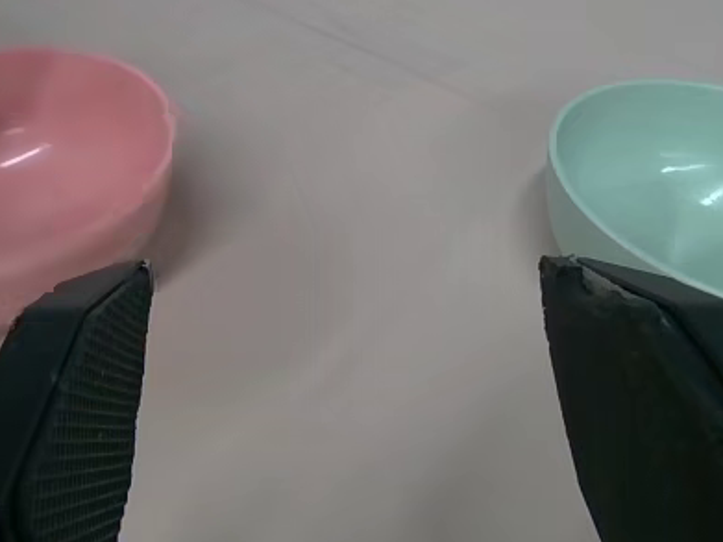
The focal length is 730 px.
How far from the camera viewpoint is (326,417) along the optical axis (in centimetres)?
23.8

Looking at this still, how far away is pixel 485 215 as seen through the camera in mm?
325

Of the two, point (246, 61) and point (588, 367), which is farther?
point (246, 61)

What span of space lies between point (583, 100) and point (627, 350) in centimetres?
23.0

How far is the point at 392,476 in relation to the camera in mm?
223

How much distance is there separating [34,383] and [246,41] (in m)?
0.380

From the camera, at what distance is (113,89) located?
0.901 feet

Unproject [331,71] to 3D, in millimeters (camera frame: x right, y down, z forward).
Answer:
(-17, -112, 400)

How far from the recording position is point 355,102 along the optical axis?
1.243ft

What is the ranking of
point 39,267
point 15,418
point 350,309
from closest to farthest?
point 15,418 → point 39,267 → point 350,309

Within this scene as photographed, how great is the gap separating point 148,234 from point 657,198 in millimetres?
208

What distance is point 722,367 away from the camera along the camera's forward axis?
71 mm

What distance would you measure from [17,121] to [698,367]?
28.4 centimetres

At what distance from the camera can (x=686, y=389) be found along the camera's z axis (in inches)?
2.76

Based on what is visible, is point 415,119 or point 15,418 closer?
point 15,418

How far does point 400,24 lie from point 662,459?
0.410 m

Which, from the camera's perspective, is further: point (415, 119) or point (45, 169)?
point (415, 119)

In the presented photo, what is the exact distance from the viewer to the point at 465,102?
15.39 inches

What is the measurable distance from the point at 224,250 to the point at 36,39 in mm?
207

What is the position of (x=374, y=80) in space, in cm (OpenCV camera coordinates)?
(0.7, -10.5, 39.9)

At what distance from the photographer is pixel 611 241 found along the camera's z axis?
0.218 metres

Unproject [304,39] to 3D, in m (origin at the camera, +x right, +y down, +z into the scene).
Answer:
(-0.034, -0.137, 0.421)

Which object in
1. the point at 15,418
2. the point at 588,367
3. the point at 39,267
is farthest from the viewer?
the point at 39,267
